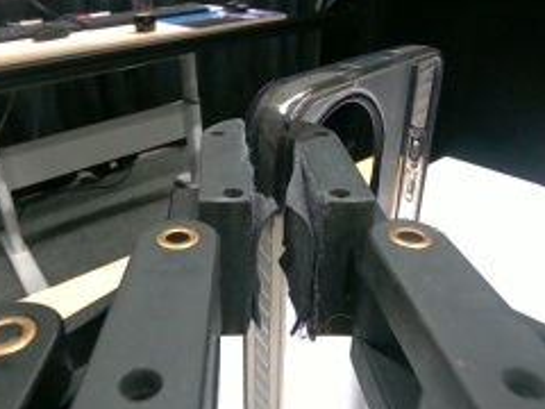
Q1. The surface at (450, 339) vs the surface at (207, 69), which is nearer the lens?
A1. surface at (450, 339)

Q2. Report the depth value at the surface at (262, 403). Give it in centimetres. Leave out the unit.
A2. 11.9

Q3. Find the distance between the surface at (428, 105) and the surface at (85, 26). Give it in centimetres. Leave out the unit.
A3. 144.1

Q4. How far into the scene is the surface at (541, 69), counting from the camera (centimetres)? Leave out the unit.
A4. 118.8

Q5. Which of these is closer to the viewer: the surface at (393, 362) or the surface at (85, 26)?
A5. surface at (393, 362)

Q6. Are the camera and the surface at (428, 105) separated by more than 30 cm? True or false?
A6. false

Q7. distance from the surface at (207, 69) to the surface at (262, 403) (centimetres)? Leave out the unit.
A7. 234.5

